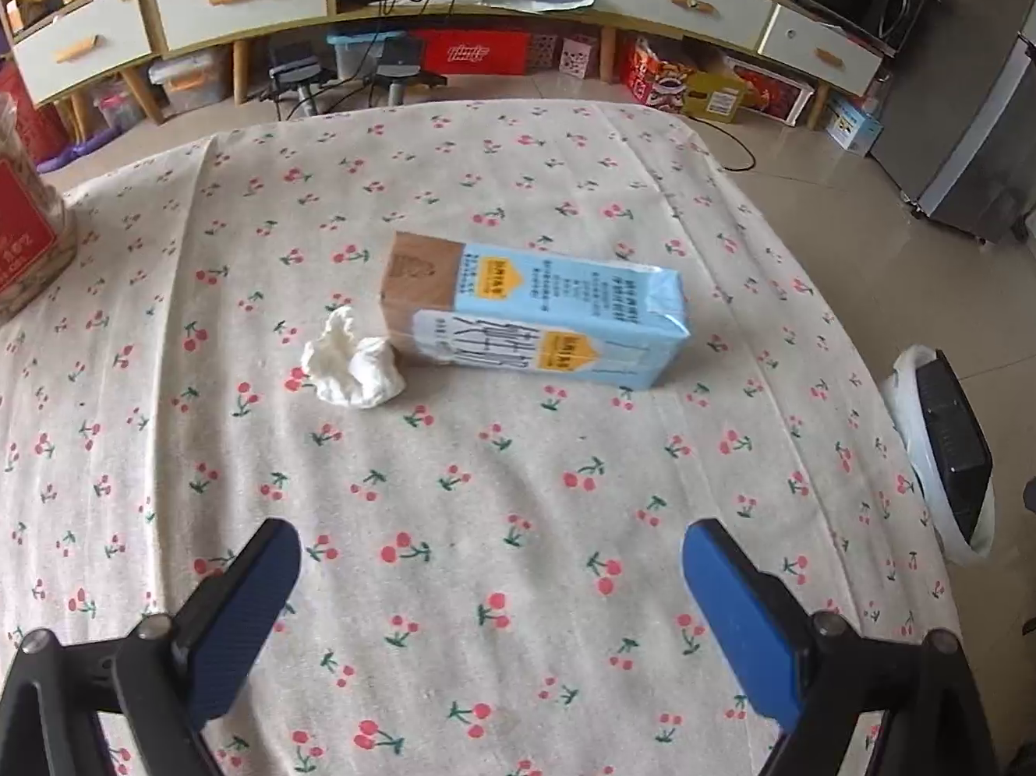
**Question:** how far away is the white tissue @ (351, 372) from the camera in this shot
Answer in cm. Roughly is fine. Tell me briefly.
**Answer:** The range from the camera to the white tissue @ (351, 372) is 19 centimeters.

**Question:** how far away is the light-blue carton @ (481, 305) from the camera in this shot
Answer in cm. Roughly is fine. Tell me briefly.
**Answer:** The range from the camera to the light-blue carton @ (481, 305) is 17 centimeters.

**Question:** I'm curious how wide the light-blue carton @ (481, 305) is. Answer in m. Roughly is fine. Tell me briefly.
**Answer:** The span of the light-blue carton @ (481, 305) from edge to edge is 0.05 meters.

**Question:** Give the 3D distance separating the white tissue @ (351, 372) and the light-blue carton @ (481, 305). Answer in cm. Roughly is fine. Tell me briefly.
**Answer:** As the crow flies, the white tissue @ (351, 372) to the light-blue carton @ (481, 305) is 6 centimeters.

